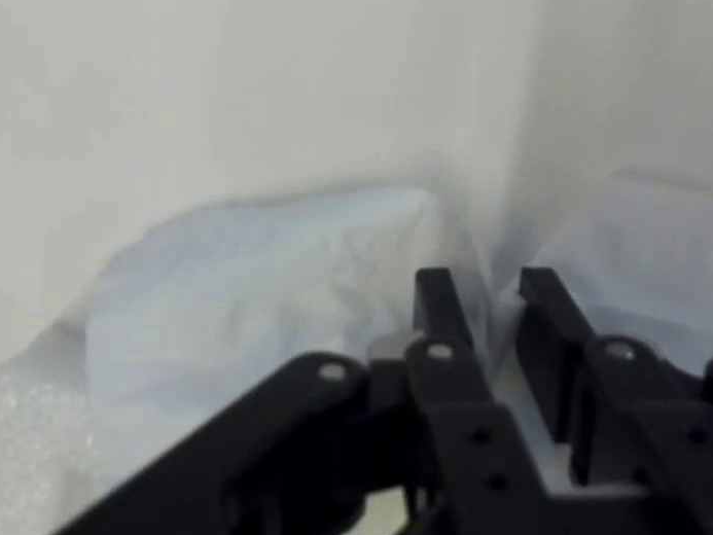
Is the surface at column 590, row 455 farther from the camera than the wipe at column 279, row 277?
a) Yes b) No
b)
Find the depth of the white table at column 197, row 48.
a) 18 cm b) 8 cm c) 12 cm d) 5 cm
a)
Taking depth into account, what's the distance between the white table at column 197, row 48 and the wipe at column 279, row 277?
a) 27 cm b) 13 cm c) 58 cm d) 6 cm
d)
